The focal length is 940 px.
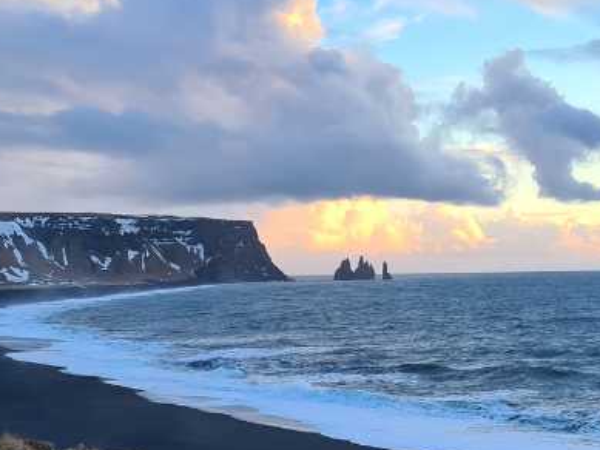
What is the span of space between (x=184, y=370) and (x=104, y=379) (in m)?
4.68

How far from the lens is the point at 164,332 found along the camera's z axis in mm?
55619

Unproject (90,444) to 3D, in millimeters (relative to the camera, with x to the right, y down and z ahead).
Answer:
(-4400, 4641, 19557)

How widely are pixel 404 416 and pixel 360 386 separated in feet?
20.7

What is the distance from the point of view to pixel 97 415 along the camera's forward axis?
23.6 m

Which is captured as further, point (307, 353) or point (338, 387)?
point (307, 353)

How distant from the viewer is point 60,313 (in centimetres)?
7514

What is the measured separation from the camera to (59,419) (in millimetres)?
22718

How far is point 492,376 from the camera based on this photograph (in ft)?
109

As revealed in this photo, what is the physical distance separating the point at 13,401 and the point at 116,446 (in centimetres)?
730

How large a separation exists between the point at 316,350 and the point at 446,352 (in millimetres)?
6110

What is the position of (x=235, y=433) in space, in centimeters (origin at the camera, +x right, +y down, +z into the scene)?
(-148, 481, 2124)

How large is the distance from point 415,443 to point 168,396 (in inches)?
372

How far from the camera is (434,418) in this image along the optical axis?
24505mm

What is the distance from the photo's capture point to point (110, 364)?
36.9m

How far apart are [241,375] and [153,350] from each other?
10.7 m

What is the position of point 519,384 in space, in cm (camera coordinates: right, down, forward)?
(743, 542, 3111)

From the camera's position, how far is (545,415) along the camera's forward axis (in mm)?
24523

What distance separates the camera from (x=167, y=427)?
2190 cm

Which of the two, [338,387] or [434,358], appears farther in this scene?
[434,358]
